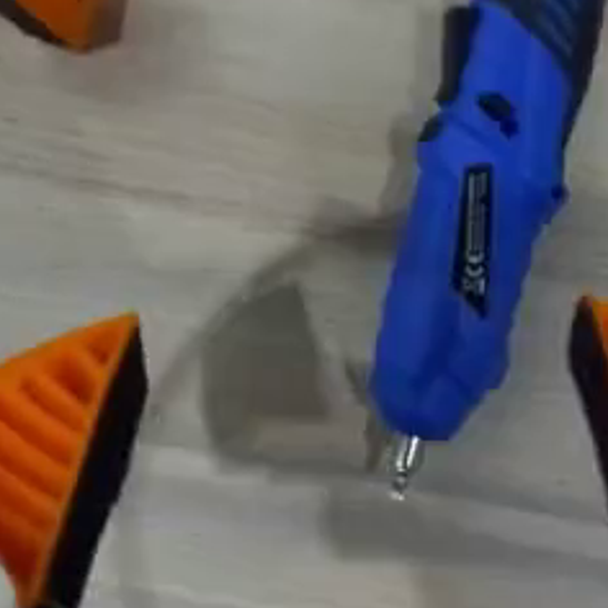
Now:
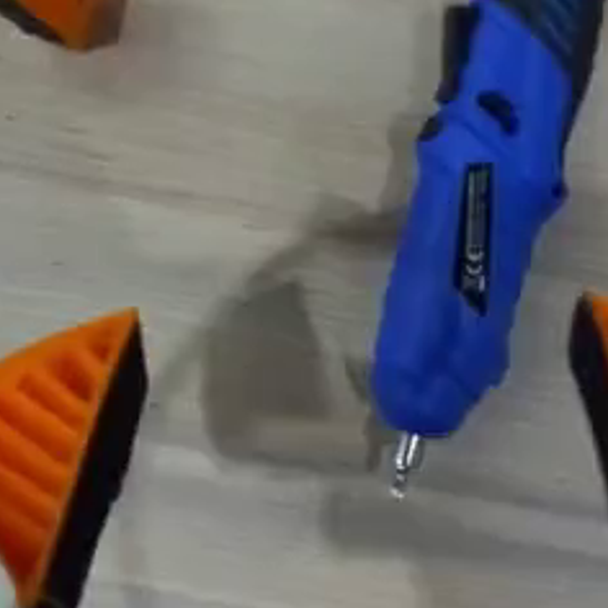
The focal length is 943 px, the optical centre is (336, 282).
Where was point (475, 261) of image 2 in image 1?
[475, 263]
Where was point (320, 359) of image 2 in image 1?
[320, 362]
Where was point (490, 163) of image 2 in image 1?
[490, 165]
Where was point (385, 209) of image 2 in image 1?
[384, 212]
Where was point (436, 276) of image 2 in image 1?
[436, 279]
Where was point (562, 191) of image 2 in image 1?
[562, 194]
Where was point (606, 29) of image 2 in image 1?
[606, 31]
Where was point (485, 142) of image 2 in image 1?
[485, 144]
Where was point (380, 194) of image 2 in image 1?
[379, 196]
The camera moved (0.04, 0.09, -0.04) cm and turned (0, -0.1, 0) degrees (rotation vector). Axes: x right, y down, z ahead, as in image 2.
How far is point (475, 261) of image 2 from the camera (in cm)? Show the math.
Same point in image 1: (475, 263)
Lens distortion: small
Without the rotation = (475, 263) rotated by (0, 0.1, 0) degrees = (477, 263)
Shift in x = 477 - 475 = 2 px, too small to triangulate
Depth ~ 31.6 cm
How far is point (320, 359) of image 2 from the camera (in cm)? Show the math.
Same point in image 1: (320, 362)
Lens distortion: small
Without the rotation = (320, 362) rotated by (0, 0.1, 0) degrees = (322, 362)
Shift in y = 362 - 359 = 3 px, too small to triangulate
Depth ~ 36.1 cm
